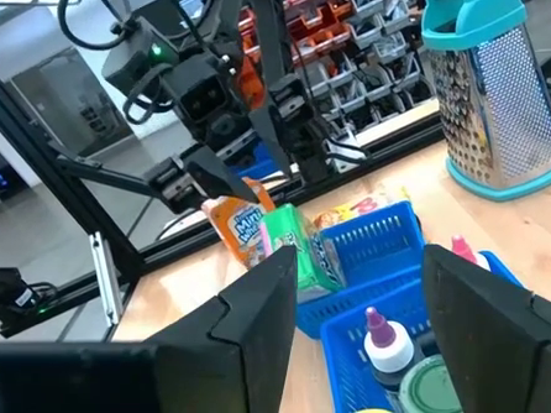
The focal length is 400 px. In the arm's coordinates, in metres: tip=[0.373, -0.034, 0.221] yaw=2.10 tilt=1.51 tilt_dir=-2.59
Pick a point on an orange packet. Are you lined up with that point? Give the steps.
Orange packet: at (234, 214)
Going straight down, the gripper lands: below the image
Gap right in the image ≈ -0.172 m
Gap up in the image ≈ 0.340 m
Image right, in the arm's axes = (cos(yaw), sin(yaw)) = (cos(2.10), sin(2.10)) = (-0.505, 0.863)
Image up, in the arm's axes = (-sin(yaw), cos(yaw)) = (-0.863, -0.505)
Move = gap right × image right + gap up × image up = -0.172 × (-0.505, 0.863) + 0.340 × (-0.863, -0.505) = (-0.207, -0.320) m
Target = tip + move = (0.373, -0.034) + (-0.207, -0.320) = (0.166, -0.354) m
Length of the move = √((-0.207)² + (-0.320)²) = 0.381 m
Lined up (within 0.02 m)? 0.381 ≥ 0.02, so no
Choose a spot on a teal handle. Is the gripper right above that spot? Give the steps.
Teal handle: at (486, 10)
Going straight down, the gripper lands: below the image
Gap right in the image ≈ 0.163 m
Gap up in the image ≈ 0.322 m
Image right, in the arm's axes = (cos(yaw), sin(yaw)) = (cos(2.10), sin(2.10)) = (-0.505, 0.863)
Image up, in the arm's axes = (-sin(yaw), cos(yaw)) = (-0.863, -0.505)
Move = gap right × image right + gap up × image up = 0.163 × (-0.505, 0.863) + 0.322 × (-0.863, -0.505) = (-0.360, -0.022) m
Target = tip + move = (0.373, -0.034) + (-0.360, -0.022) = (0.013, -0.056) m
Length of the move = √((-0.360)² + (-0.022)²) = 0.361 m
Lined up (within 0.02 m)? 0.361 ≥ 0.02, so no
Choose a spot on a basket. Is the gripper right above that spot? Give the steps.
Basket: at (379, 240)
Going straight down, the gripper lands: below the image
Gap right in the image ≈ -0.017 m
Gap up in the image ≈ 0.278 m
Image right, in the arm's axes = (cos(yaw), sin(yaw)) = (cos(2.10), sin(2.10)) = (-0.505, 0.863)
Image up, in the arm's axes = (-sin(yaw), cos(yaw)) = (-0.863, -0.505)
Move = gap right × image right + gap up × image up = -0.017 × (-0.505, 0.863) + 0.278 × (-0.863, -0.505) = (-0.231, -0.155) m
Target = tip + move = (0.373, -0.034) + (-0.231, -0.155) = (0.142, -0.189) m
Length of the move = √((-0.231)² + (-0.155)²) = 0.278 m
Lined up (within 0.02 m)? 0.278 ≥ 0.02, so no
